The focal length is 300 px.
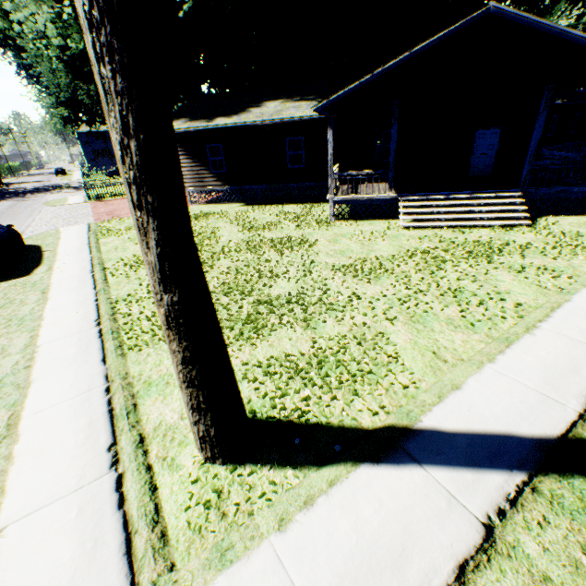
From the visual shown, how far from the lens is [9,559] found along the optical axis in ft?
9.51

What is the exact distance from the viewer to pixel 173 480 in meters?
3.57

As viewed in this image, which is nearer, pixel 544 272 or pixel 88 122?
pixel 544 272

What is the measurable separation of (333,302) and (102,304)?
589 cm

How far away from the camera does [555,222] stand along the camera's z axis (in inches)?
436

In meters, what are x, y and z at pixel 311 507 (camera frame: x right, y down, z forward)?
(0.19, 2.26, 3.11)

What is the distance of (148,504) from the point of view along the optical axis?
10.7 feet

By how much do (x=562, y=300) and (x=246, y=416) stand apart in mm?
6865

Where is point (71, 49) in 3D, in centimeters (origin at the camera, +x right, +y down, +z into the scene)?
(-1547, -1701, 2065)

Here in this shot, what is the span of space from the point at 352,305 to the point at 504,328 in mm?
2940

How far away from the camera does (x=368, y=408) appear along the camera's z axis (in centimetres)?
422

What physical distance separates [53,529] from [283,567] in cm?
247

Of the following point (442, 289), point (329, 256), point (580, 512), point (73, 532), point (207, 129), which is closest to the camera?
point (580, 512)

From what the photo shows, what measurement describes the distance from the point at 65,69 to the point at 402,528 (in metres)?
33.1

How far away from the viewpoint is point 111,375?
518cm

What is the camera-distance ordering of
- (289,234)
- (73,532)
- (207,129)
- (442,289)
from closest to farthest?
(73,532)
(442,289)
(289,234)
(207,129)

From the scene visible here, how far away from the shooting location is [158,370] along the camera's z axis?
536 centimetres

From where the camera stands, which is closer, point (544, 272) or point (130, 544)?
point (130, 544)

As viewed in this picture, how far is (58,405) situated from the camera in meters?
4.65

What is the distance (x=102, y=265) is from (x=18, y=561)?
30.7ft

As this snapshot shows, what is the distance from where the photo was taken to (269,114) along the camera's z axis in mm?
16062

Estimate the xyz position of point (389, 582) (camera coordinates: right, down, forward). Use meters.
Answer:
(0.83, 2.50, 2.54)

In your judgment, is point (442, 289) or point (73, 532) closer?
point (73, 532)
